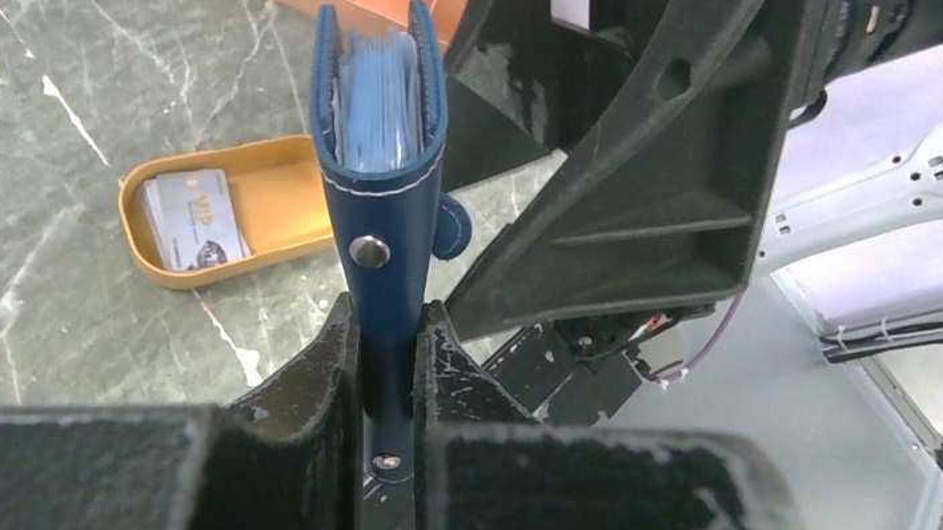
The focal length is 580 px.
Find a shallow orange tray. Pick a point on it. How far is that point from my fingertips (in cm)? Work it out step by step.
Where the fingertips would meet: at (402, 305), depth ≈ 14.9 cm
Shallow orange tray: at (268, 167), depth ≈ 53.3 cm
Ahead = object depth - fingertip depth = 53.3 - 14.9 = 38.4 cm
Right of the fingertips ≈ -14.0 cm
Down from the fingertips ≈ -8.3 cm
Distance = √(ahead² + right² + down²) = √(38.4² + (-14.0)² + (-8.3)²) = 41.7 cm
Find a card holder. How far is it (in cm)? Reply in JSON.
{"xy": [401, 224], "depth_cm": 9.6}
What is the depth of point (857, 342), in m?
0.74
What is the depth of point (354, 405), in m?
0.08
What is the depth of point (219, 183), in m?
0.49
